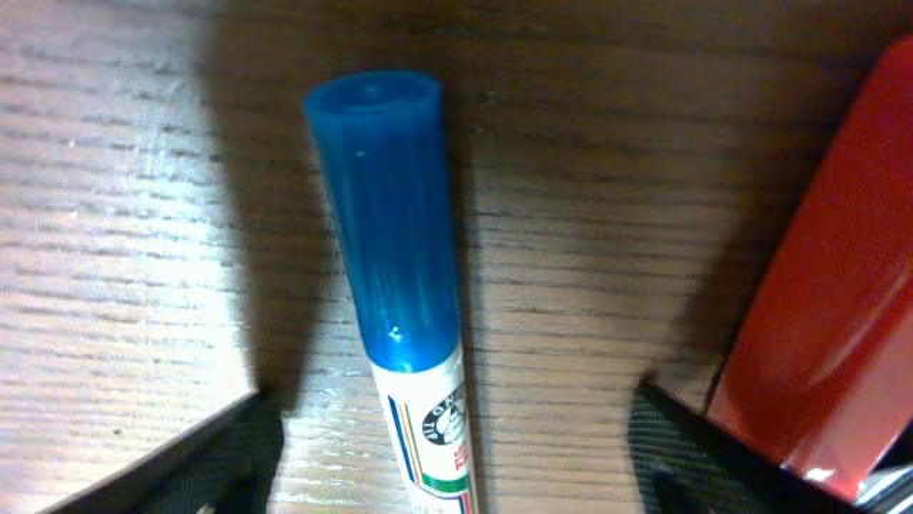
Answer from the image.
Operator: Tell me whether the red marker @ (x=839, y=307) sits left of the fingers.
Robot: no
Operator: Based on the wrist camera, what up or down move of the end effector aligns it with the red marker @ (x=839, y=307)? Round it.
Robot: up 4 cm
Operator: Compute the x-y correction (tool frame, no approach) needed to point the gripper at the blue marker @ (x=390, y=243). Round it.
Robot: left 1 cm, up 5 cm
